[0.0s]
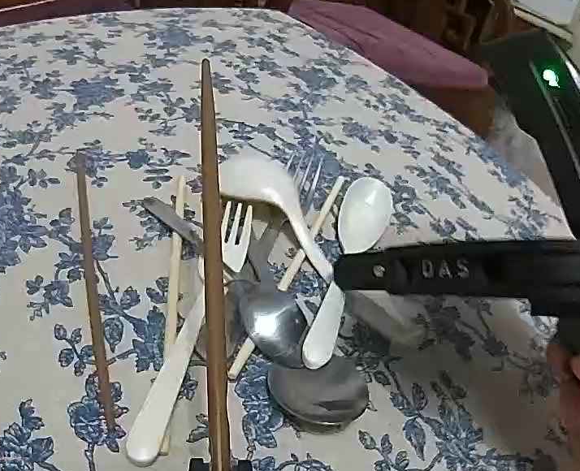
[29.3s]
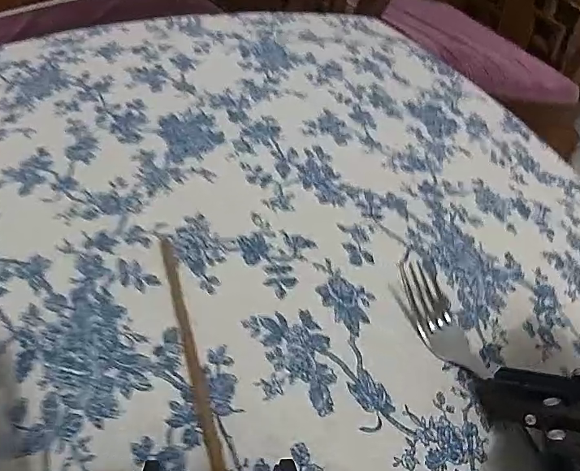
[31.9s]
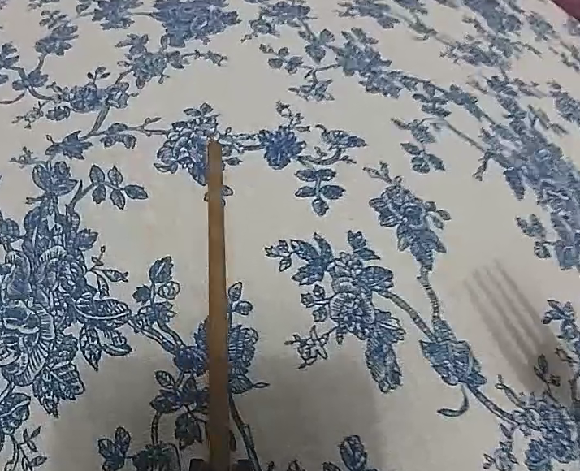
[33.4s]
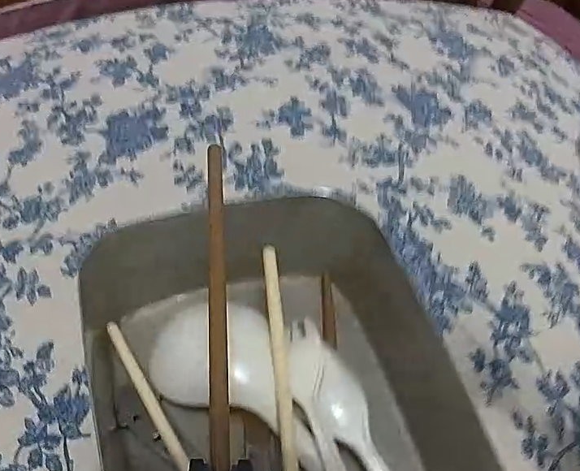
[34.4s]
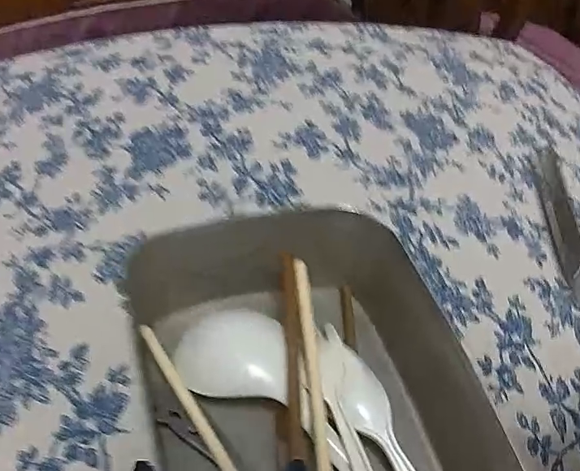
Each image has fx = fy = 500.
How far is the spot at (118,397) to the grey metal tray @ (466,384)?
About 15.2 centimetres.
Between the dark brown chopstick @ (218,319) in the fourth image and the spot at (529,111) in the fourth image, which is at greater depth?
The spot at (529,111) in the fourth image.
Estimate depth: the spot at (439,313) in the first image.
About 28.0 centimetres.
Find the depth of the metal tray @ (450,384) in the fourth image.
About 16.6 centimetres.
